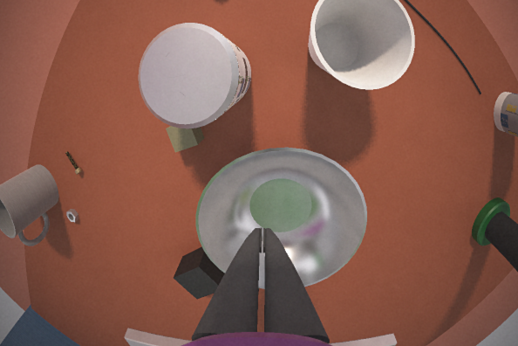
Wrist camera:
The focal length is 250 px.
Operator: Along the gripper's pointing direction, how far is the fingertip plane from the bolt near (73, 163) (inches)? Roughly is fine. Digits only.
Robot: 5
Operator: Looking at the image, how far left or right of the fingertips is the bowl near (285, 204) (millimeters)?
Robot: 26 right
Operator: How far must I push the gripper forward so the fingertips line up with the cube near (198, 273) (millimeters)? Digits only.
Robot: 83
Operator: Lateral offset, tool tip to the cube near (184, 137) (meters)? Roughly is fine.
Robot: 0.08 left
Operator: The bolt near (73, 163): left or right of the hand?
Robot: left
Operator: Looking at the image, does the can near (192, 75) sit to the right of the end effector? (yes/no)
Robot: no
